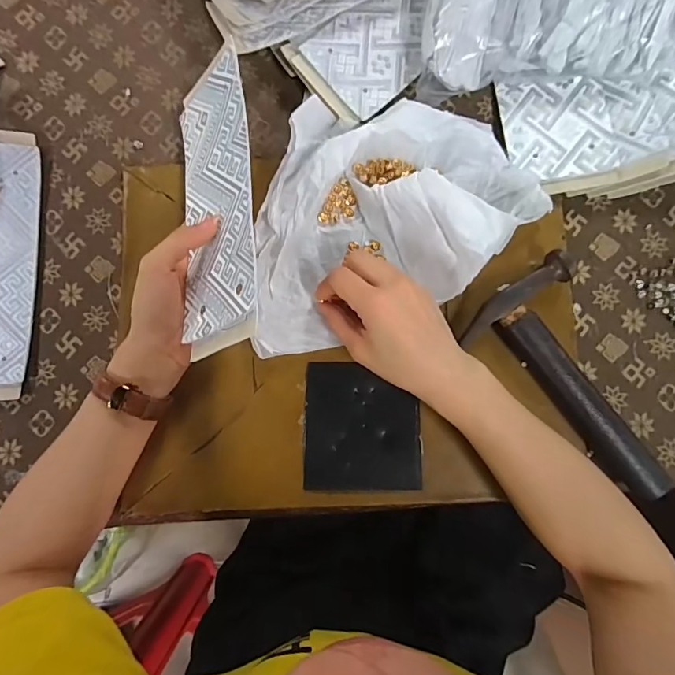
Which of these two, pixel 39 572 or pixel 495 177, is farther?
pixel 495 177

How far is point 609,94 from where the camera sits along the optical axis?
1.359 ft

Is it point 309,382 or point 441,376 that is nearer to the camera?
point 441,376

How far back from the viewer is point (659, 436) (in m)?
0.395

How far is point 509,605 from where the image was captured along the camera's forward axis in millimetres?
519

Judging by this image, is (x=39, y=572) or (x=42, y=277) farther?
(x=42, y=277)

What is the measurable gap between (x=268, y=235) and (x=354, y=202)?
0.085m

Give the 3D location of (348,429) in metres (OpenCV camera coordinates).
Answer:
(0.009, 0.081, 0.382)

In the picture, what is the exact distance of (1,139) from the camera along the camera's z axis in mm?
405

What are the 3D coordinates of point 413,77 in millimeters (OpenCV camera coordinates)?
(72, -245, 429)

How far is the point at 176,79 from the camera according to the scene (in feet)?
1.422

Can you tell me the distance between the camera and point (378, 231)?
40.1cm

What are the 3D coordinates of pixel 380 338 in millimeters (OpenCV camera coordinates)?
(32, 1, 326)

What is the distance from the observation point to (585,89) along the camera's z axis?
1.371 ft

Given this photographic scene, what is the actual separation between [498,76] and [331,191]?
0.647ft

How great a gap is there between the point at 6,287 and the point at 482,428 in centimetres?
42.9

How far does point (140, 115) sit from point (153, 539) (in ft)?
3.312

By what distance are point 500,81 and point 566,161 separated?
102 mm

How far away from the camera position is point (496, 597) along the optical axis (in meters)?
0.518

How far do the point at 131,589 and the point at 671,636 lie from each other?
1116 millimetres

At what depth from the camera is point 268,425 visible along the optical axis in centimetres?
37.5
